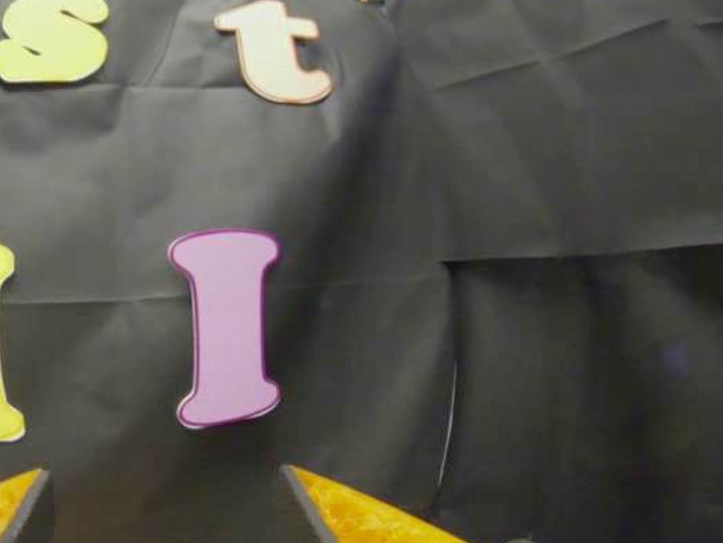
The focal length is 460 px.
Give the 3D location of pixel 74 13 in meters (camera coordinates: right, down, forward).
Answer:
(-0.442, -0.554, 0.556)

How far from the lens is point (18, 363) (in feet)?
1.403

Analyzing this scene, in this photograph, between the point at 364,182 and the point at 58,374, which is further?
the point at 364,182

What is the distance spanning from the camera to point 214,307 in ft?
1.965

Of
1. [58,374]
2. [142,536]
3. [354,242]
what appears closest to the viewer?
[58,374]

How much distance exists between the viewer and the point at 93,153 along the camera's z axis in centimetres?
55.9

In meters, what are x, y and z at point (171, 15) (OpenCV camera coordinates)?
(-0.307, -0.584, 0.693)

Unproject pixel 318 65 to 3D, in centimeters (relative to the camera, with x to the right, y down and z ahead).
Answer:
(-4.8, -47.3, 83.6)

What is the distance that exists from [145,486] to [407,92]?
1028 mm

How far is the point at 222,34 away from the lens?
747 millimetres

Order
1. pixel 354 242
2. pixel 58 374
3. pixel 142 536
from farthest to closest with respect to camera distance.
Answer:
pixel 354 242 > pixel 142 536 > pixel 58 374

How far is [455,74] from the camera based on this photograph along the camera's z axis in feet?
2.907

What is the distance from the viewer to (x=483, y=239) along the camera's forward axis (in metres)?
0.873

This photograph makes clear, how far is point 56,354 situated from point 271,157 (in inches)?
19.47

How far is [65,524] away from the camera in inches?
17.98

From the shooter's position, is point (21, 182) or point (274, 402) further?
point (274, 402)

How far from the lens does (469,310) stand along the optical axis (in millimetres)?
919

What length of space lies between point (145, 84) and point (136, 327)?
474mm

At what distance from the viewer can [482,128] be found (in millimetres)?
858

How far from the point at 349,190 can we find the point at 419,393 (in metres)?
0.461

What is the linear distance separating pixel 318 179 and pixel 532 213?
0.408 meters

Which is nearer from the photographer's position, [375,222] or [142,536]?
[142,536]

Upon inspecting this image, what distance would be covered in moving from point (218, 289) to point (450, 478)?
713 millimetres
